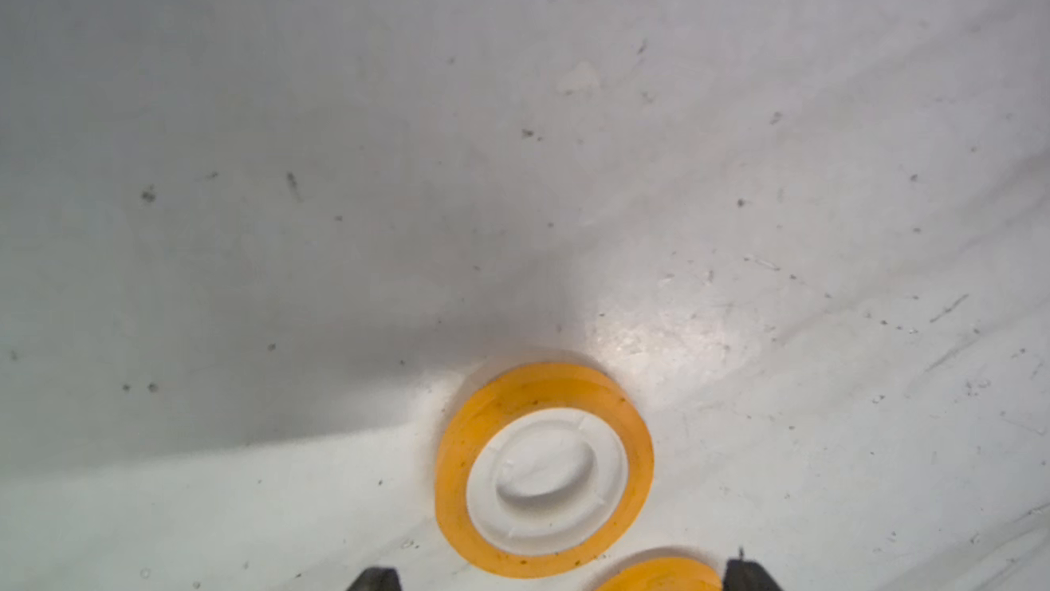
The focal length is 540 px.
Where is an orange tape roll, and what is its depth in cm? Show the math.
Position in the image: (545, 460)
Opposite edges: (436, 470), (652, 470)
Apparent span = 652 - 436 = 216 px
True span ≈ 5.6 cm
Depth = focal length × true span / apparent span = 540 × 5.6 / 216 = 14.0 cm
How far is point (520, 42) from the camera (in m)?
0.10
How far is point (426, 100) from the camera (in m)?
0.10
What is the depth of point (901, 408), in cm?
16.5
